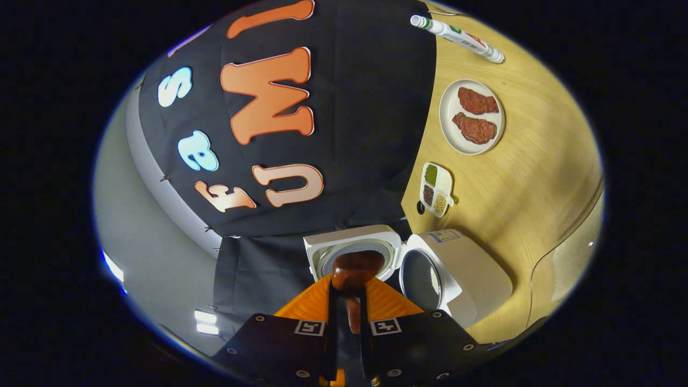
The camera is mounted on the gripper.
estimated 3D distance, the spot at (327, 179) to the spot at (478, 171) ... 0.535 metres
the spot at (478, 171) distance from viewpoint ... 0.317 metres
depth to the spot at (255, 114) ... 0.442 metres
